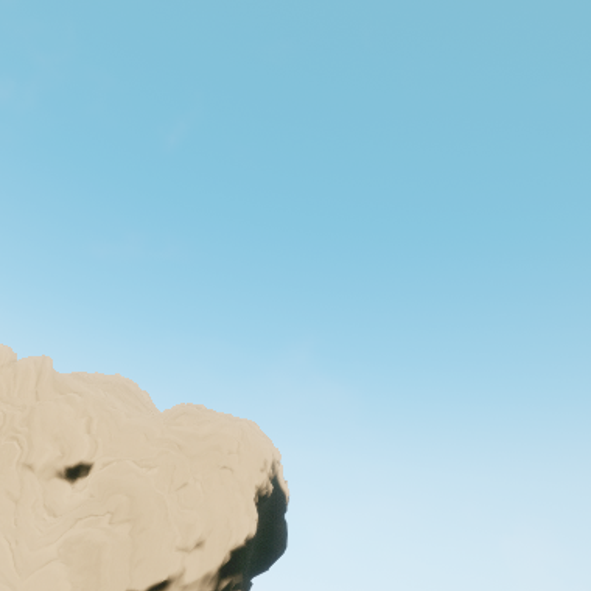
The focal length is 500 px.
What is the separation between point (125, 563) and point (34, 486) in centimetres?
926

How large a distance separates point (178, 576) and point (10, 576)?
967cm

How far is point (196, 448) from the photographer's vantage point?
124 feet

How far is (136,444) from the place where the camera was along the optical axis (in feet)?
121

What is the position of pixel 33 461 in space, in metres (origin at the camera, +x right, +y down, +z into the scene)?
(-18.89, 11.83, 33.82)

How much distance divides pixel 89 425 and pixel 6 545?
9581mm

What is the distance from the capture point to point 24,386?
130 feet

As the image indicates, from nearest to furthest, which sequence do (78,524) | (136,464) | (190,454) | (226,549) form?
(78,524), (226,549), (136,464), (190,454)

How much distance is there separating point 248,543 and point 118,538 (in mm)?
8533

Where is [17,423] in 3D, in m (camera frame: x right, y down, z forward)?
(-21.07, 9.70, 35.27)

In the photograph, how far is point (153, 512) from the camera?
103 feet

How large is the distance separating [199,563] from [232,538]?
2516 mm

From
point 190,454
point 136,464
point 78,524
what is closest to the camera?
point 78,524

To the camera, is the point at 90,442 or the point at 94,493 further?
the point at 90,442

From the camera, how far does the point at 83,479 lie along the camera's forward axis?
35.1 metres

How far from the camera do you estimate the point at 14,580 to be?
27.6 metres

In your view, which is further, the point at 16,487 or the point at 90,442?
the point at 90,442

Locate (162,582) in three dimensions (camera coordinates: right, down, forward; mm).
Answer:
(-8170, 16838, 29801)

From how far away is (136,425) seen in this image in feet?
128

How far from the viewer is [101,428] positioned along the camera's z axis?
37.3 meters

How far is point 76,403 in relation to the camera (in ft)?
124

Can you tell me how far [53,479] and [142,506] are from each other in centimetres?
789

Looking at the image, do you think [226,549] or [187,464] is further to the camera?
[187,464]
